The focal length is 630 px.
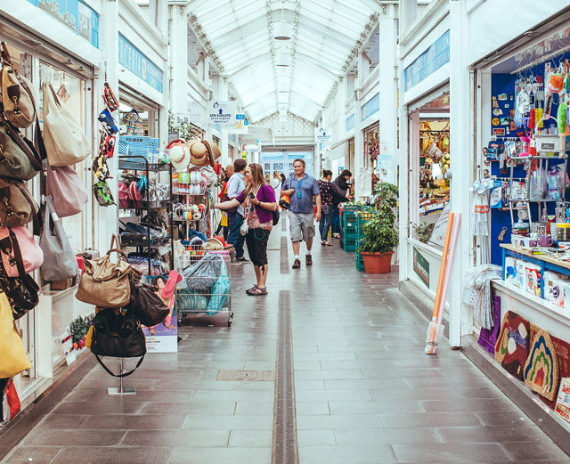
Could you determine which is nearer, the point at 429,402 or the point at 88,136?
the point at 429,402

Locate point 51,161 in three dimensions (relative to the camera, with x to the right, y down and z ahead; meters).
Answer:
(-1.27, -0.38, 3.42)

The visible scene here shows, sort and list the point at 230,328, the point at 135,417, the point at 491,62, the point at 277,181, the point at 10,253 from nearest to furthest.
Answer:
the point at 10,253, the point at 135,417, the point at 491,62, the point at 230,328, the point at 277,181

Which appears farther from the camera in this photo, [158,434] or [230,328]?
[230,328]

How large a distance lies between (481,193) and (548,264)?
3.50ft

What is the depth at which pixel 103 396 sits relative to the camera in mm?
3979

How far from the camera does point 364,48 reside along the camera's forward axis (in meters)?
14.0

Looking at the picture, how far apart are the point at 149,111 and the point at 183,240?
85.3 inches

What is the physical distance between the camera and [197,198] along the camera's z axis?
8.21 meters

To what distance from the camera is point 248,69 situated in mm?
20219

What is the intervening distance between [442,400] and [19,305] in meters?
2.48

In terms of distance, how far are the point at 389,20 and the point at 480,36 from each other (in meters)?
6.14

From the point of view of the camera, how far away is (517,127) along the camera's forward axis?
4.71 meters

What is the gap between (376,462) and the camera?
301cm

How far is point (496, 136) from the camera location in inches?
187

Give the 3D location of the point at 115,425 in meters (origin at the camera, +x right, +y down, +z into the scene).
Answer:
(-0.94, 1.07, 3.49)

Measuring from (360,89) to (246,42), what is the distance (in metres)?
4.16

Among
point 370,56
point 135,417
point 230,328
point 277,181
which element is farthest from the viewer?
point 277,181

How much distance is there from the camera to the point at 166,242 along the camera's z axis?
18.5 ft

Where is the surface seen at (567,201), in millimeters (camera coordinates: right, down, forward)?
(1906, -204, 4242)

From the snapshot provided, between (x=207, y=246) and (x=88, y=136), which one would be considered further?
(x=207, y=246)

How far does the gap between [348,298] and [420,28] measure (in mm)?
3055

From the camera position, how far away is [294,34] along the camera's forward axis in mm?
16562
